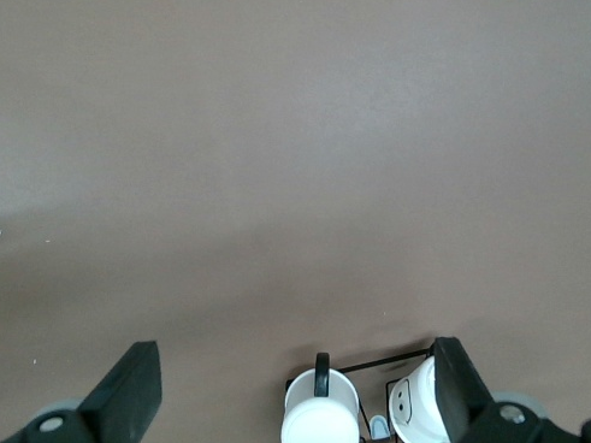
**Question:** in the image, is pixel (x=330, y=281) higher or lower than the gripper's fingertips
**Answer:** In the image, pixel (x=330, y=281) appears higher than the gripper's fingertips.

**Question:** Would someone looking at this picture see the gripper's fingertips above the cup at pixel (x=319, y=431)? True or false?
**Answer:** True.

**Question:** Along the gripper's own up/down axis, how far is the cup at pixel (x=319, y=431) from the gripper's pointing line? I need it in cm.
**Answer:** Jog 26.0 centimetres down.

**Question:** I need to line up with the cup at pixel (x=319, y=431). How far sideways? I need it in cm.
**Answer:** That's 0.3 centimetres to the right.

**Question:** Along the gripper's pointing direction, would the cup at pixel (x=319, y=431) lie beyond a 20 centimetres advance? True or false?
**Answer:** true

